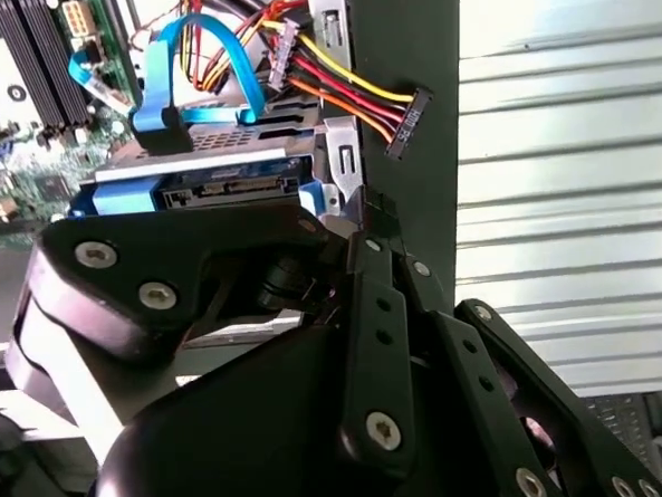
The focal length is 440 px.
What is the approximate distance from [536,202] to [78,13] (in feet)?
1.18

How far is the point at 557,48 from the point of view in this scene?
1.003 ft

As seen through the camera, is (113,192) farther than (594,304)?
No

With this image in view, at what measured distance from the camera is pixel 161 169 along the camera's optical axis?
0.648ft

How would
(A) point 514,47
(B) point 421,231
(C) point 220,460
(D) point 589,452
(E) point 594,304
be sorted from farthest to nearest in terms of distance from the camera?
(E) point 594,304
(A) point 514,47
(B) point 421,231
(D) point 589,452
(C) point 220,460

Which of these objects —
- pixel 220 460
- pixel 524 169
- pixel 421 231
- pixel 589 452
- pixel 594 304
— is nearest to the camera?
pixel 220 460

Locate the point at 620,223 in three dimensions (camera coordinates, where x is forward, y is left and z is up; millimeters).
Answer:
(379, -252, 21)

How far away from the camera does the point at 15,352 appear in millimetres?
79

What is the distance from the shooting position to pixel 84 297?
0.220 ft

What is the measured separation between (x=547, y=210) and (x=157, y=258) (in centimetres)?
36.6

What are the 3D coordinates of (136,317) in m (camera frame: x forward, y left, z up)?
(0.068, 0.030, -0.011)

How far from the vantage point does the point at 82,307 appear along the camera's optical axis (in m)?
0.07

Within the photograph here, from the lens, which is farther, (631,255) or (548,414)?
(631,255)

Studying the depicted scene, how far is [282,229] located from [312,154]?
0.10m

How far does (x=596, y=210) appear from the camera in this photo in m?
0.37

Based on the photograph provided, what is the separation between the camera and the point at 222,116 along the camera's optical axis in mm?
248

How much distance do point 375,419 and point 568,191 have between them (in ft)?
1.19

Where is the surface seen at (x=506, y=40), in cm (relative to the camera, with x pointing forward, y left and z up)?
(30.3, -12.2, 14.5)

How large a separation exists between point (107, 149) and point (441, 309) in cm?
30.1

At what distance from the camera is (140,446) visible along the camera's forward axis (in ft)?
0.18

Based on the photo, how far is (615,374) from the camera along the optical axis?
47.7 centimetres

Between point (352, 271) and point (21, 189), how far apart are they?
34.8cm

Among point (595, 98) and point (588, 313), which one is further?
point (588, 313)
